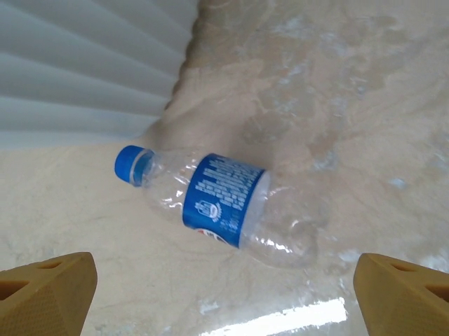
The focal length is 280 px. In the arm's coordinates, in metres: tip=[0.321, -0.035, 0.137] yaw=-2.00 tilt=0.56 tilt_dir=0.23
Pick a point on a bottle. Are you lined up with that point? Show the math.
Bottle: pixel (226, 199)
Spot straight below the gripper: (285, 205)
Offset right in the picture: about -0.026 m
Offset up in the picture: about 0.012 m
Picture right, in the arm's axes = (cos(yaw), sin(yaw)) = (cos(-2.00), sin(-2.00)) = (-0.416, -0.909)
Picture up, in the arm's axes = (-sin(yaw), cos(yaw)) = (0.909, -0.416)
Move = offset right * picture right + offset up * picture up = -0.026 * (-0.416, -0.909) + 0.012 * (0.909, -0.416) = (0.022, 0.019) m
Target = tip + move = (0.321, -0.035) + (0.022, 0.019) = (0.343, -0.016) m
Distance to move = sqrt(0.022^2 + 0.019^2) = 0.029 m
Lined up (within 0.02 m)? 0.029 >= 0.02, so no
